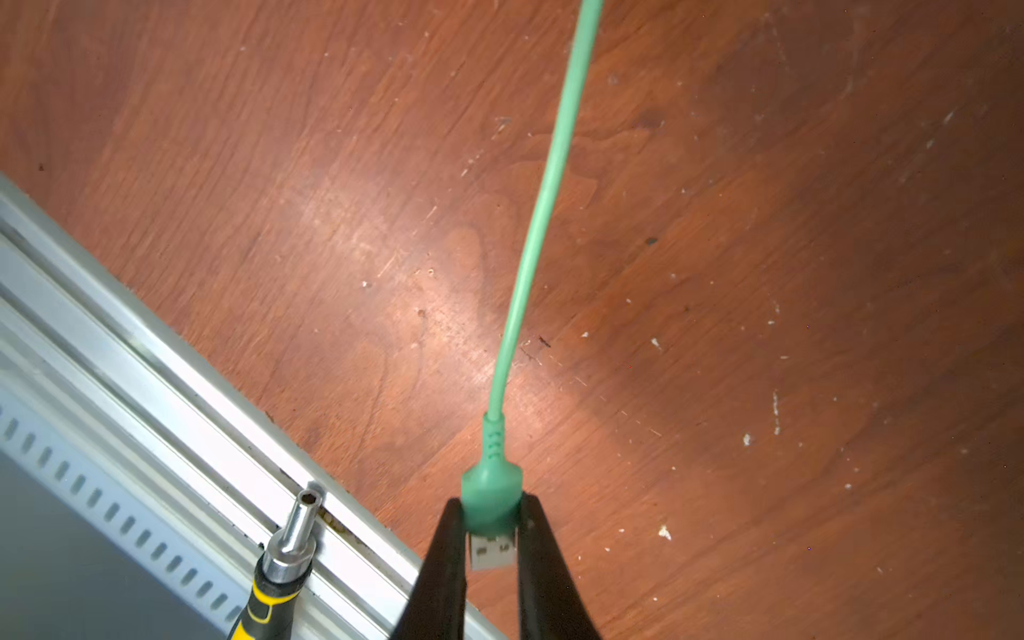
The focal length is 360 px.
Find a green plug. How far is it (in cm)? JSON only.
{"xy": [492, 483], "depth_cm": 8.8}
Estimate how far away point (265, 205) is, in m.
0.154
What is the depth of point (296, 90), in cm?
14.1
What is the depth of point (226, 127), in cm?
14.8
